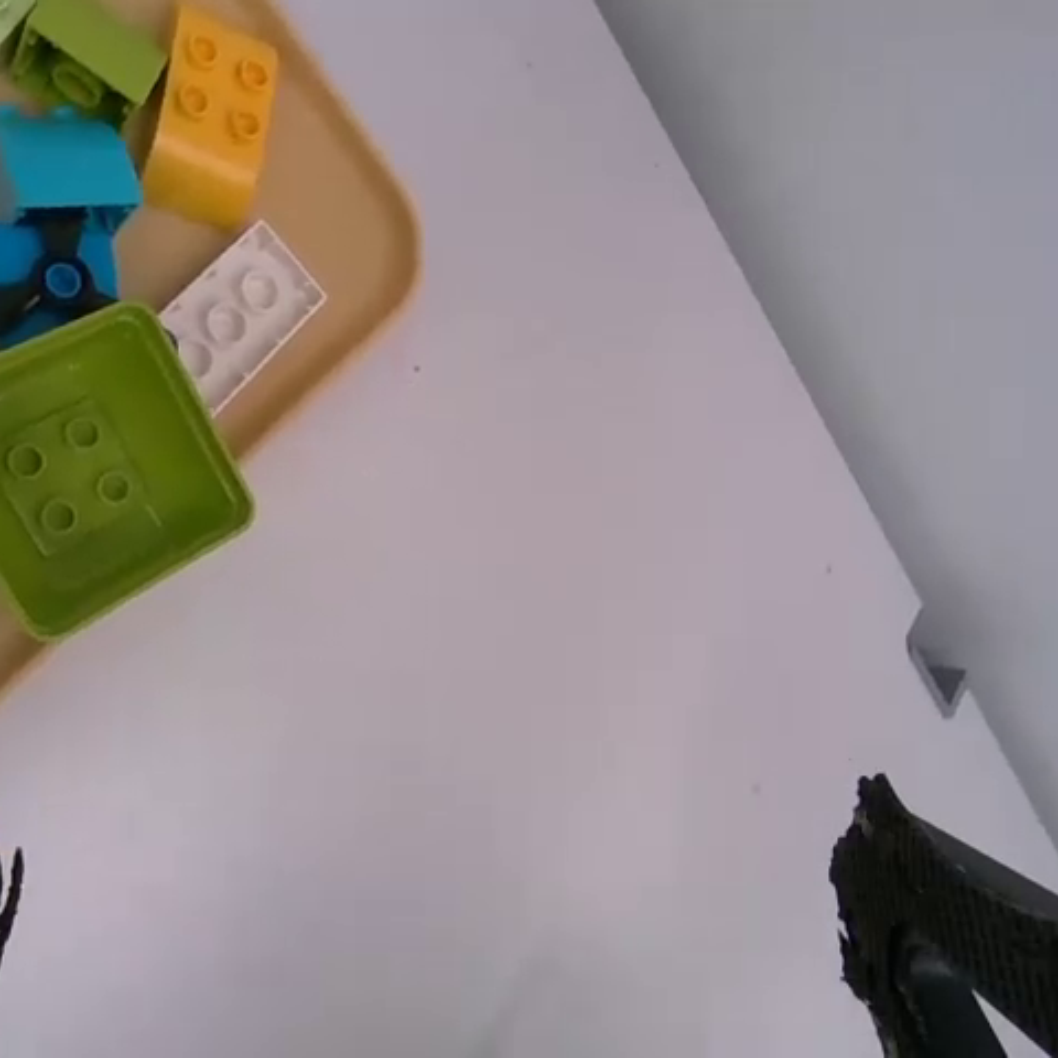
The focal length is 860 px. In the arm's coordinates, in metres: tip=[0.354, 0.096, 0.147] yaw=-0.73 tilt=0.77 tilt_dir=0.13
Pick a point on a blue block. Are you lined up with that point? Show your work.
Blue block: at (60, 159)
Where the gripper would land if lowered straight down: (76, 711)
Error right in the picture ≈ -0.016 m
Error up in the picture ≈ 0.145 m
Picture right, in the arm's axes = (cos(yaw), sin(yaw)) = (cos(-0.73), sin(-0.73)) = (0.745, -0.667)
Picture up, in the arm's axes = (-sin(yaw), cos(yaw)) = (0.667, 0.745)
Move = error right × picture right + error up × picture up = -0.016 × (0.745, -0.667) + 0.145 × (0.667, 0.745) = (0.085, 0.119) m
New position = tip + move = (0.354, 0.096) + (0.085, 0.119) = (0.439, 0.215) m
Length of the move = √(0.085² + 0.119²) = 0.146 m
Lined up (within 0.02 m)? 0.146 ≥ 0.02, so no
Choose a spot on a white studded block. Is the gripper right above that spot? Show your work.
White studded block: at (254, 296)
Where the gripper would land if lowered straight down: (76, 711)
Error right in the picture ≈ 0.047 m
Error up in the picture ≈ 0.128 m
Picture right, in the arm's axes = (cos(yaw), sin(yaw)) = (cos(-0.73), sin(-0.73)) = (0.745, -0.667)
Picture up, in the arm's axes = (-sin(yaw), cos(yaw)) = (0.667, 0.745)
Move = error right × picture right + error up × picture up = 0.047 × (0.745, -0.667) + 0.128 × (0.667, 0.745) = (0.120, 0.064) m
New position = tip + move = (0.354, 0.096) + (0.120, 0.064) = (0.474, 0.160) m
Length of the move = √(0.120² + 0.064²) = 0.136 m
Lined up (within 0.02 m)? 0.136 ≥ 0.02, so no
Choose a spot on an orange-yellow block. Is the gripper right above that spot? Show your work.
Orange-yellow block: at (217, 111)
Where the gripper would land if lowered straight down: (76, 711)
Error right in the picture ≈ 0.027 m
Error up in the picture ≈ 0.176 m
Picture right, in the arm's axes = (cos(yaw), sin(yaw)) = (cos(-0.73), sin(-0.73)) = (0.745, -0.667)
Picture up, in the arm's axes = (-sin(yaw), cos(yaw)) = (0.667, 0.745)
Move = error right × picture right + error up × picture up = 0.027 × (0.745, -0.667) + 0.176 × (0.667, 0.745) = (0.138, 0.113) m
New position = tip + move = (0.354, 0.096) + (0.138, 0.113) = (0.492, 0.209) m
Length of the move = √(0.138² + 0.113²) = 0.178 m
Lined up (within 0.02 m)? 0.178 ≥ 0.02, so no
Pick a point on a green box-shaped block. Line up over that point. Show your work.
Green box-shaped block: at (78, 56)
Where the gripper would land if lowered straight down: (76, 711)
Error right in the picture ≈ -0.015 m
Error up in the picture ≈ 0.172 m
Picture right, in the arm's axes = (cos(yaw), sin(yaw)) = (cos(-0.73), sin(-0.73)) = (0.745, -0.667)
Picture up, in the arm's axes = (-sin(yaw), cos(yaw)) = (0.667, 0.745)
Move = error right × picture right + error up × picture up = -0.015 × (0.745, -0.667) + 0.172 × (0.667, 0.745) = (0.104, 0.138) m
New position = tip + move = (0.354, 0.096) + (0.104, 0.138) = (0.458, 0.234) m
Length of the move = √(0.104² + 0.138²) = 0.173 m
Already lined up (within 0.02 m)? 0.173 ≥ 0.02, so no
